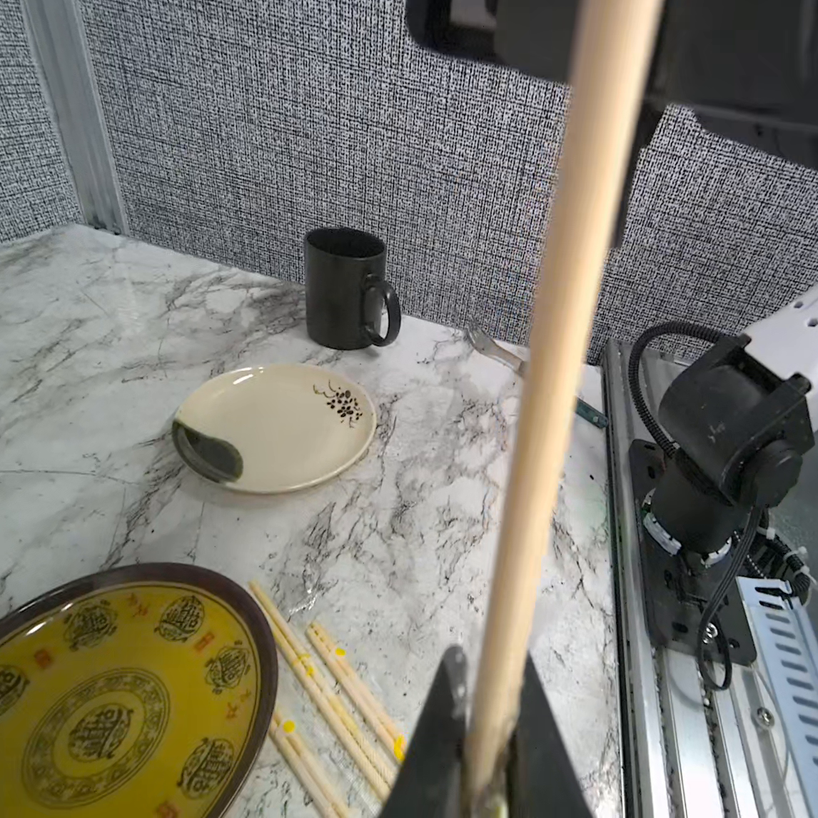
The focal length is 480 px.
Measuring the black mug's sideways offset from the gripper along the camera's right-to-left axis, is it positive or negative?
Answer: Positive.
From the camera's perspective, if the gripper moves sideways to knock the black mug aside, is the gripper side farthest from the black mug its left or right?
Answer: Right.
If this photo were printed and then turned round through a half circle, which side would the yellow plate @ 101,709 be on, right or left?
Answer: Right.
